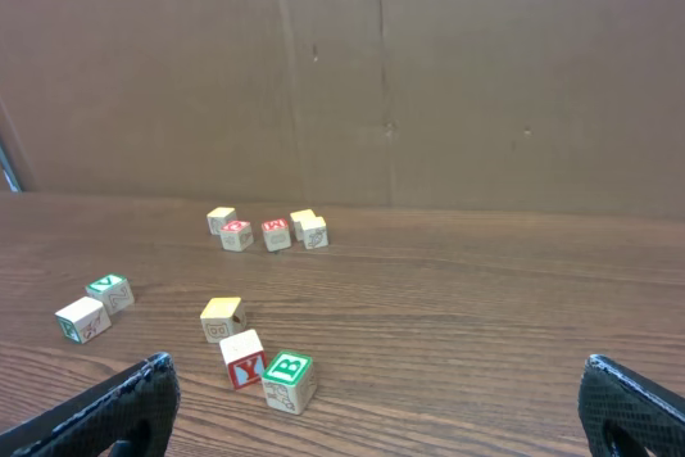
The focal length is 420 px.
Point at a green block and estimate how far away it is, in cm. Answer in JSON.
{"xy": [286, 369], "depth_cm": 31.4}
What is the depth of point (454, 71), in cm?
54.5
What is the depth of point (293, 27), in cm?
57.7
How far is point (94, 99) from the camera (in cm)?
73.0
